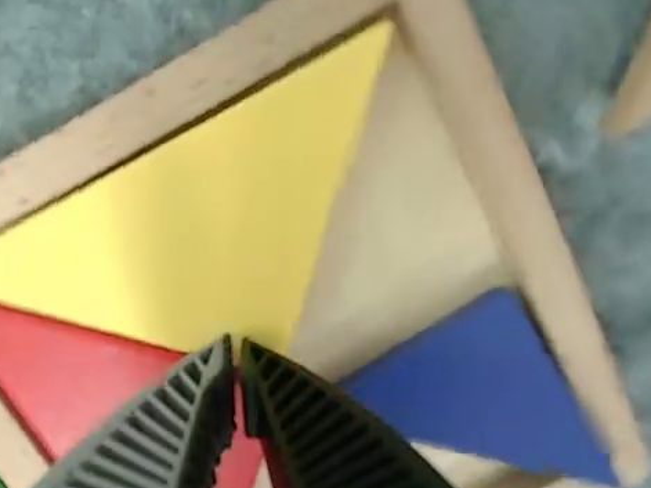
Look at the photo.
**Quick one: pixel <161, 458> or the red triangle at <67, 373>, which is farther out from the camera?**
The red triangle at <67, 373>

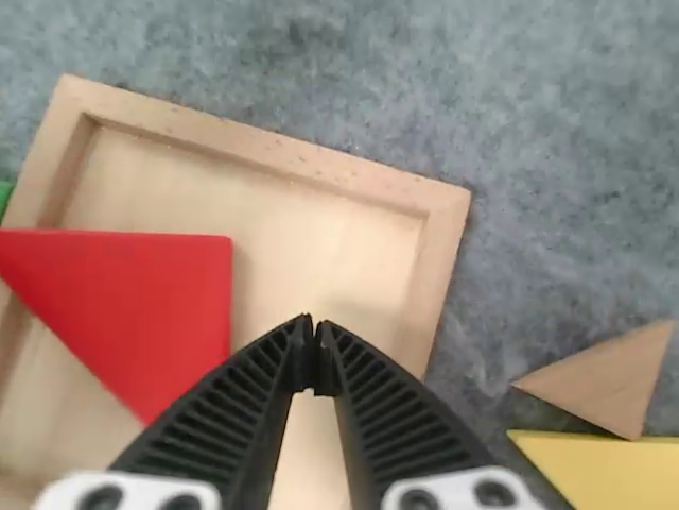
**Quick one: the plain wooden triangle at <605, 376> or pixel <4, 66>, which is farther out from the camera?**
Pixel <4, 66>

